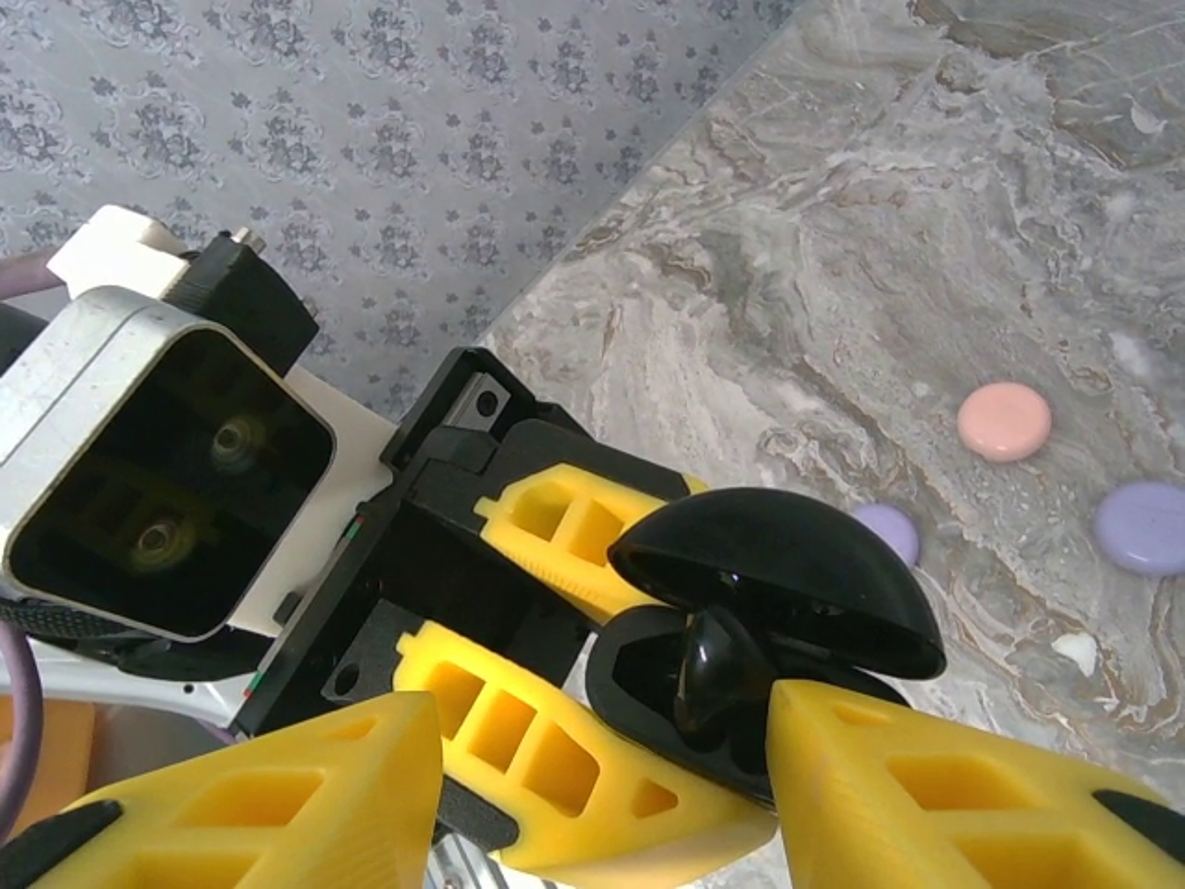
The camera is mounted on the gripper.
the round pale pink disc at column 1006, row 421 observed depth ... 17 in
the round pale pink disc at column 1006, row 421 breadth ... 2 in
